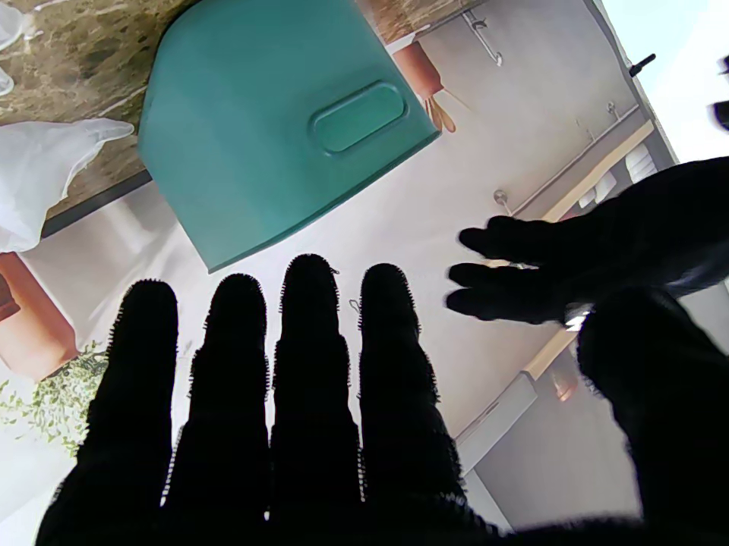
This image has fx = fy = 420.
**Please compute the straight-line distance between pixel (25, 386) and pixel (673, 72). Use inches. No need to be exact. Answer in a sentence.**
A straight line from pixel (25, 386) to pixel (673, 72) would be 61in long.

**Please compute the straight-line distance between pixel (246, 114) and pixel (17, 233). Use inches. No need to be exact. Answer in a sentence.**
A straight line from pixel (246, 114) to pixel (17, 233) would be 7in long.

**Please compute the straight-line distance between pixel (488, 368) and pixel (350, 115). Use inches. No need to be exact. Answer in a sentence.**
A straight line from pixel (488, 368) to pixel (350, 115) would be 24in long.

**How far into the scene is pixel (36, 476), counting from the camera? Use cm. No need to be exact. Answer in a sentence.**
The depth of pixel (36, 476) is 47cm.

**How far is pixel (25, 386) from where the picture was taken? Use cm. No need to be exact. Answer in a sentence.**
From where the picture was taken, pixel (25, 386) is about 46cm away.

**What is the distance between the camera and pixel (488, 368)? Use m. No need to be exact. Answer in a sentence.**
The estimated depth of pixel (488, 368) from the camera is 0.77m.

